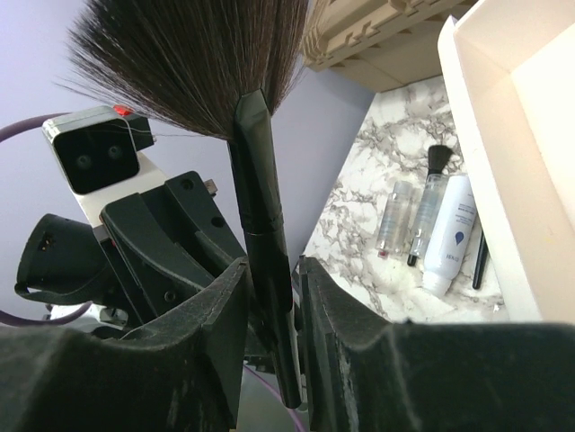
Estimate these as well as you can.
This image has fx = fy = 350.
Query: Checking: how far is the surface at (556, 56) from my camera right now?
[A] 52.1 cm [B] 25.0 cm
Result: B
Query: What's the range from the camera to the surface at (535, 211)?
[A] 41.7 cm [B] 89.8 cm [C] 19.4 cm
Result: C
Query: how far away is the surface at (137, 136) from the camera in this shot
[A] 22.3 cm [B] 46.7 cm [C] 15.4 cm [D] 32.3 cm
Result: A
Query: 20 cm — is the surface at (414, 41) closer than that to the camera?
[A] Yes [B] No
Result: B
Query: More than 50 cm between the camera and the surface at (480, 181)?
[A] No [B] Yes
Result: A
